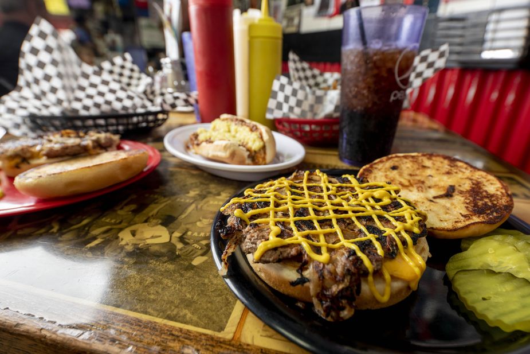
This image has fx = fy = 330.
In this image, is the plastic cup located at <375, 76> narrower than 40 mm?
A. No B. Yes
A. No
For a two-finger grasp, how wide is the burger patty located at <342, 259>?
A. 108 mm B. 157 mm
A. 108 mm
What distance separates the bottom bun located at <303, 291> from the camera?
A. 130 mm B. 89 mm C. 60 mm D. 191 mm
D. 191 mm
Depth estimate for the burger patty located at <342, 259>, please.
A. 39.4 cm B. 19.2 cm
B. 19.2 cm
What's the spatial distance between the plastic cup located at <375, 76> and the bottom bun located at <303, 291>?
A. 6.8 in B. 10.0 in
B. 10.0 in
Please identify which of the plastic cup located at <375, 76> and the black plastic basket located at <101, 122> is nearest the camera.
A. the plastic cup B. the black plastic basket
A. the plastic cup
